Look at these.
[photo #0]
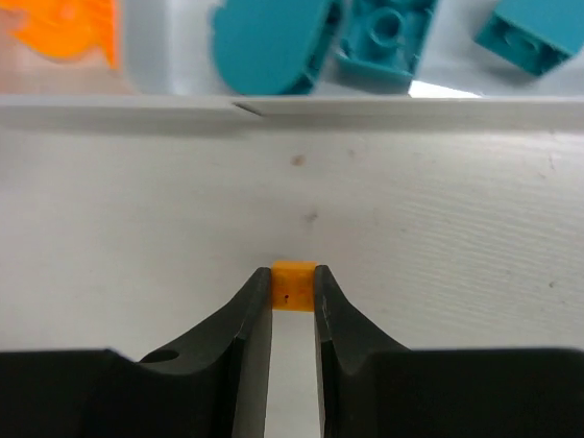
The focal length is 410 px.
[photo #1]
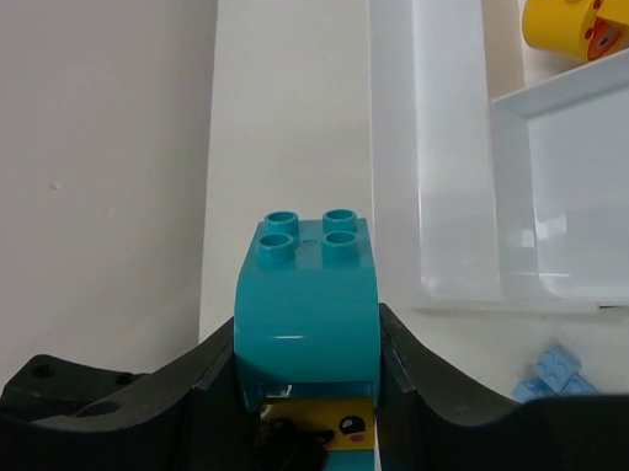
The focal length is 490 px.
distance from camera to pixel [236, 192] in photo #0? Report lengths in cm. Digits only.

20.0

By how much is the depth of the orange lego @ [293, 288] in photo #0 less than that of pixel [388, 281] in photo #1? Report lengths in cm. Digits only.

15.8

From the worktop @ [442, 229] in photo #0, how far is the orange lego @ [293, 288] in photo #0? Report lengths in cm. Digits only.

7.9

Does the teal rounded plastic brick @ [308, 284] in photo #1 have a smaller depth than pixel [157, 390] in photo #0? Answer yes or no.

no

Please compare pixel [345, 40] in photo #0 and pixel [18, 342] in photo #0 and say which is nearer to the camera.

pixel [345, 40] in photo #0

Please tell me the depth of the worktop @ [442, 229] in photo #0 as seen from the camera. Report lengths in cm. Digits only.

18.0

